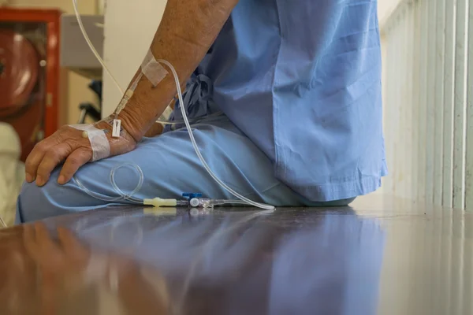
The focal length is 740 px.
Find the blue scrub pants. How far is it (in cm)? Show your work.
Location: (167, 173)
Edges: (20, 192), (351, 199)
Size in pixels = sqrt((351 - 20)^2 + (199 - 192)^2) = 331 px
Real size ≈ 56.0 cm
Distance from the camera = focal length * real size / size in pixels = 740 * 56.0 / 331 = 125.2 cm
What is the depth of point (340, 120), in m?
1.265
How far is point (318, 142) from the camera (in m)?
1.245
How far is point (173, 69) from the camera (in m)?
1.222
